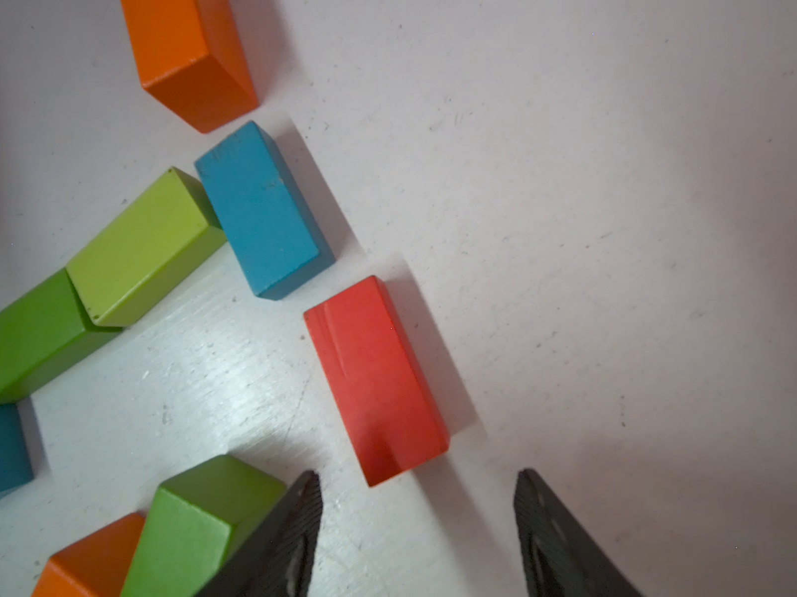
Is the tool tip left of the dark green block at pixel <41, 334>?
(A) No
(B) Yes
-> A
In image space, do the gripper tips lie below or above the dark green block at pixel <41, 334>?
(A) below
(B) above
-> A
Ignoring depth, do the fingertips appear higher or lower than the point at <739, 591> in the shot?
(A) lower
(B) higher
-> B
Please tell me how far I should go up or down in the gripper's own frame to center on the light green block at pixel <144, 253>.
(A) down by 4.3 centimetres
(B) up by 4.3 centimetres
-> B
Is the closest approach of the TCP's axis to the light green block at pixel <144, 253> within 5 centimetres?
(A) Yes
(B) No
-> B
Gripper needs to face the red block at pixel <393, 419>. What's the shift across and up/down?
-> left by 1.0 centimetres; up by 0.4 centimetres
